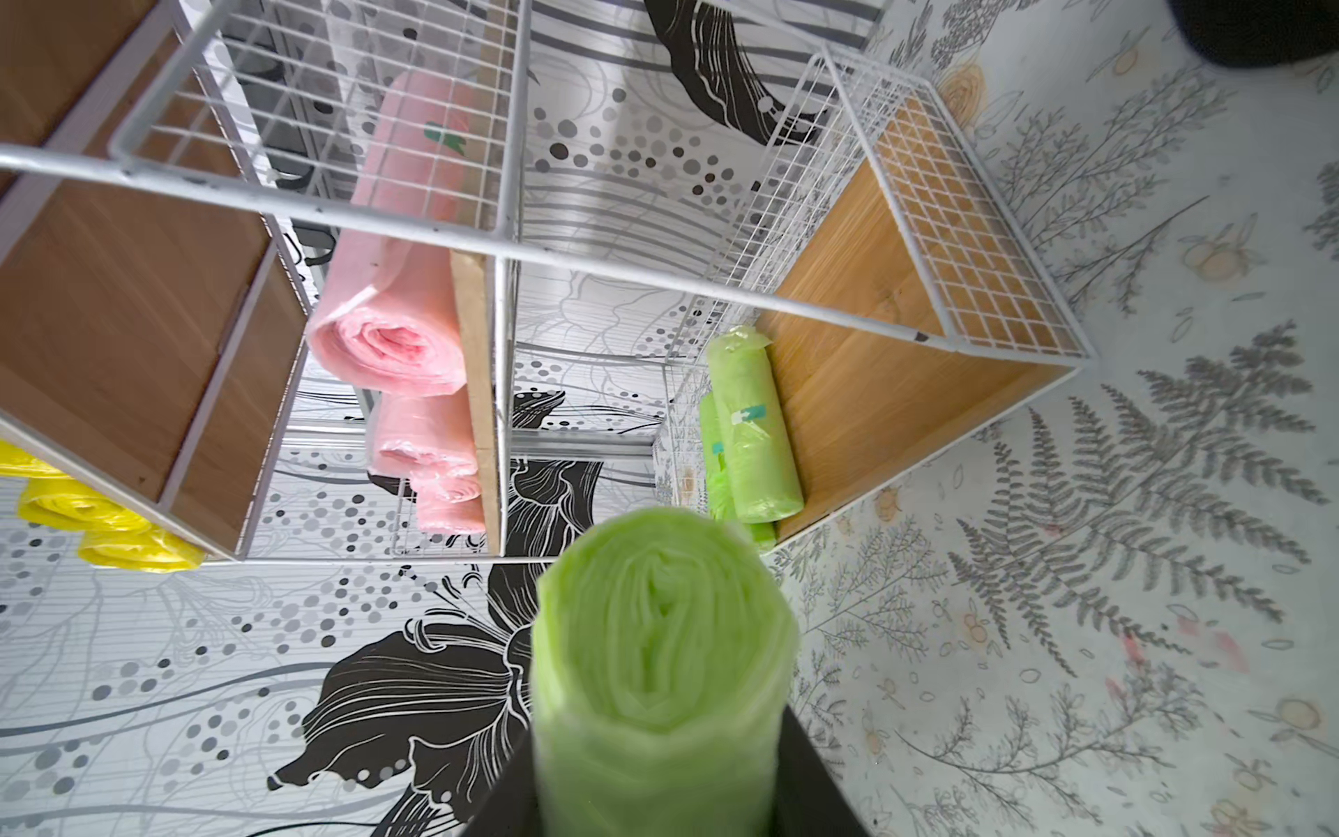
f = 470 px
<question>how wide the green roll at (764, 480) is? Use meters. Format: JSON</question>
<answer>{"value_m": 0.05}</answer>
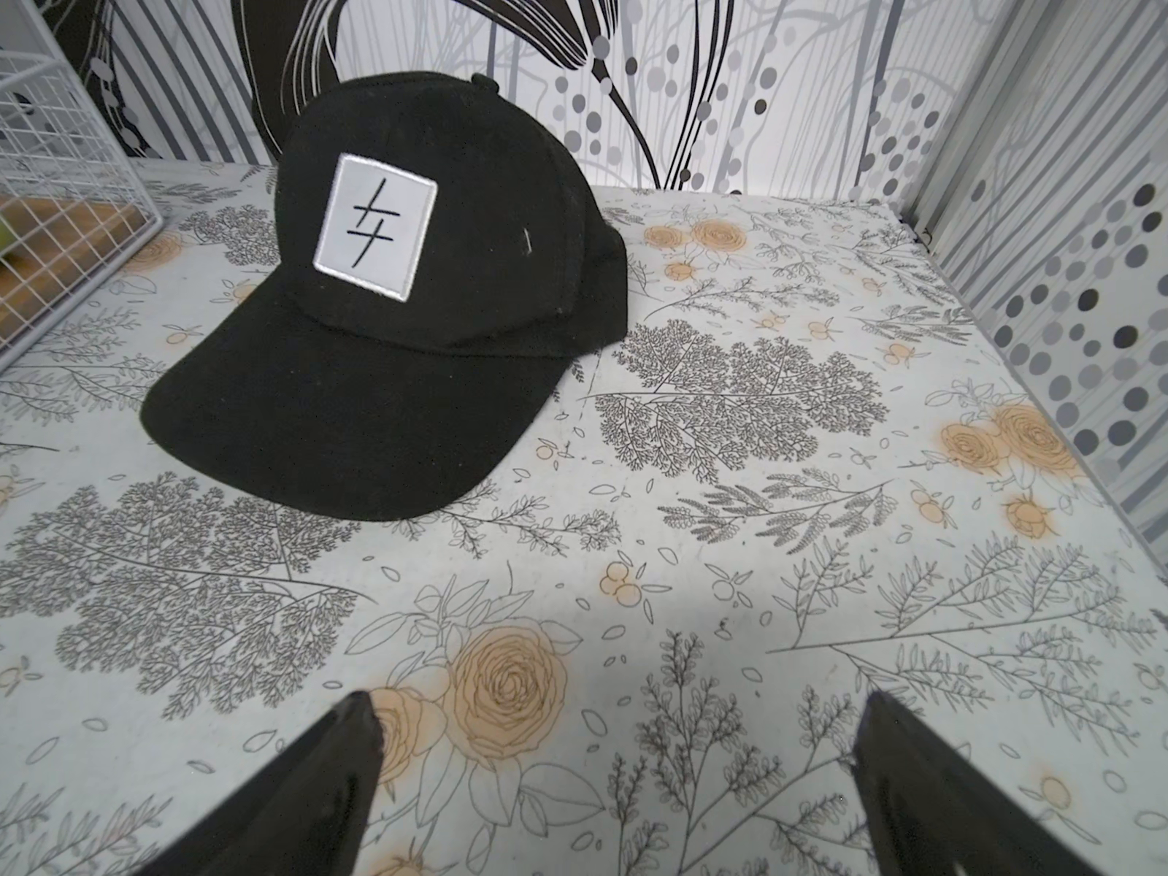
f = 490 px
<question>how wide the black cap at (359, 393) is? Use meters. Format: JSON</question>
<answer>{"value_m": 0.14}</answer>
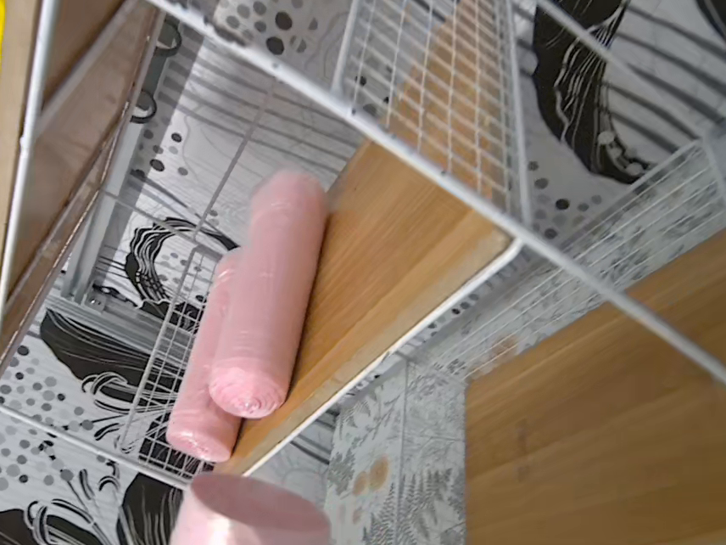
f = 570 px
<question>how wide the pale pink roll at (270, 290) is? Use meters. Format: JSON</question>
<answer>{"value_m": 0.05}</answer>
